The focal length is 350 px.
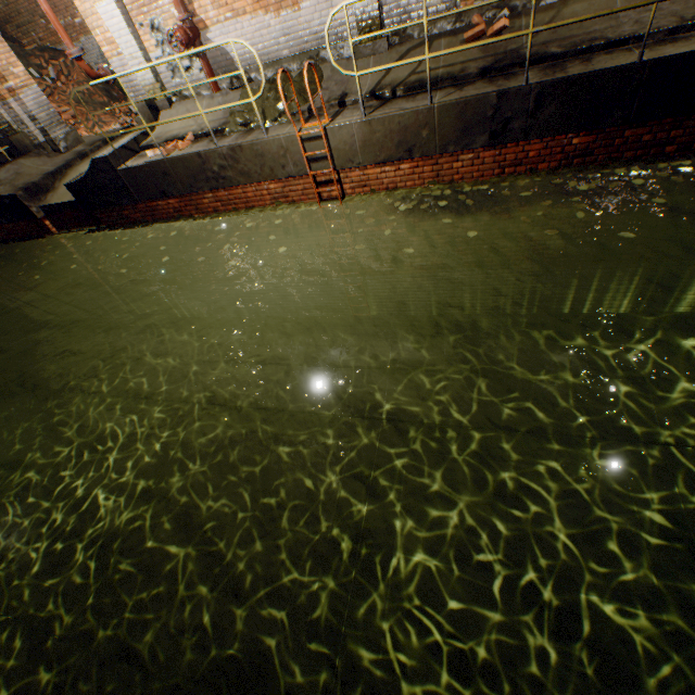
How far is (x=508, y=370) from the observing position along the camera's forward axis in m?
7.37

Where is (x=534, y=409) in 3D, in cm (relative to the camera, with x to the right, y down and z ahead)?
(374, 125, 693)

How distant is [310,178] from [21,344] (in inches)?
531

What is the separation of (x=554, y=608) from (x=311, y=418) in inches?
215

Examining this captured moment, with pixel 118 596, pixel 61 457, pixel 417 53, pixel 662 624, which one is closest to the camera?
pixel 662 624

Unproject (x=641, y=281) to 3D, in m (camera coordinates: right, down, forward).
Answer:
(5.42, -1.21, 6.41)

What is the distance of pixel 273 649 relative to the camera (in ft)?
18.4

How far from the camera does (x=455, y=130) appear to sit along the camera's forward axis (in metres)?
5.20

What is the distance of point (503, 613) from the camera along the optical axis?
529cm

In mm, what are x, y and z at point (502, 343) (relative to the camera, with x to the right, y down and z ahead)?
(3408, -84, 7652)

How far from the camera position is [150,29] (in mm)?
7066

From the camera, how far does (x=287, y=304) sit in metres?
9.09

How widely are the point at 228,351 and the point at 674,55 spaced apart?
9.92m

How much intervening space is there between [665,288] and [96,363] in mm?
14956

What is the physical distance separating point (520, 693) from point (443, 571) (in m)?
1.62

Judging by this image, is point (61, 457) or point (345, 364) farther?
point (61, 457)

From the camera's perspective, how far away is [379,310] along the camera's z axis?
8.48 m

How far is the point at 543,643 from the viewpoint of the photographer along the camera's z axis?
16.3 feet

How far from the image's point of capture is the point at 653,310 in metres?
6.80

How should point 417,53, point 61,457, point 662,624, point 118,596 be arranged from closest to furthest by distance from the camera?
point 662,624 < point 417,53 < point 118,596 < point 61,457

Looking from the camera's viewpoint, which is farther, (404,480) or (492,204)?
(404,480)

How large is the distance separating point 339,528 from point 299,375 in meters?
3.76

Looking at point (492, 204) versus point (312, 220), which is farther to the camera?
point (312, 220)
